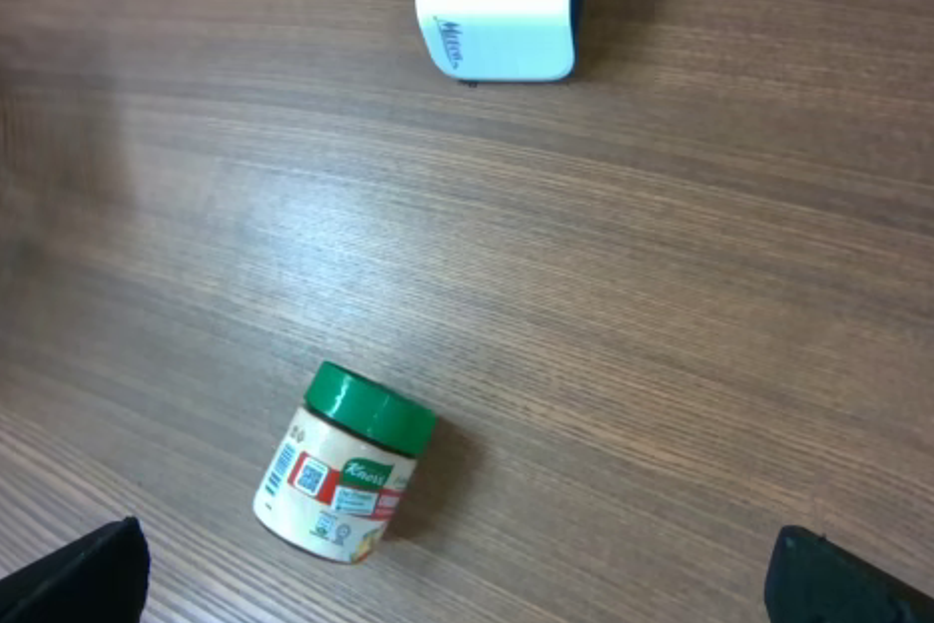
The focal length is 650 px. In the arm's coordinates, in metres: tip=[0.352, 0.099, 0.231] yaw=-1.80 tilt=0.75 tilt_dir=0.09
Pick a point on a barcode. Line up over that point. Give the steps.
Barcode: at (284, 462)
Spot straight below the gripper: (596, 520)
Gap right in the picture ≈ -0.140 m
Gap up in the picture ≈ 0.026 m
Picture right, in the arm's axes = (cos(yaw), sin(yaw)) = (cos(-1.80), sin(-1.80)) = (-0.227, -0.974)
Picture up, in the arm's axes = (-sin(yaw), cos(yaw)) = (0.974, -0.227)
Move = gap right × picture right + gap up × picture up = -0.140 × (-0.227, -0.974) + 0.026 × (0.974, -0.227) = (0.057, 0.130) m
Goal = tip + move = (0.352, 0.099) + (0.057, 0.130) = (0.409, 0.229) m
Distance to move = √(0.057² + 0.130²) = 0.142 m
Lined up before moving (within 0.02 m)? 0.142 ≥ 0.02, so no
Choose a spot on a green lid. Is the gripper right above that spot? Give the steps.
Green lid: at (346, 398)
Spot straight below the gripper: (596, 520)
Gap right in the picture ≈ -0.107 m
Gap up in the picture ≈ 0.055 m
Picture right, in the arm's axes = (cos(yaw), sin(yaw)) = (cos(-1.80), sin(-1.80)) = (-0.227, -0.974)
Picture up, in the arm's axes = (-sin(yaw), cos(yaw)) = (0.974, -0.227)
Move = gap right × picture right + gap up × picture up = -0.107 × (-0.227, -0.974) + 0.055 × (0.974, -0.227) = (0.078, 0.092) m
Goal = tip + move = (0.352, 0.099) + (0.078, 0.092) = (0.430, 0.191) m
Distance to move = √(0.078² + 0.092²) = 0.121 m
Lined up (within 0.02 m)? 0.121 ≥ 0.02, so no
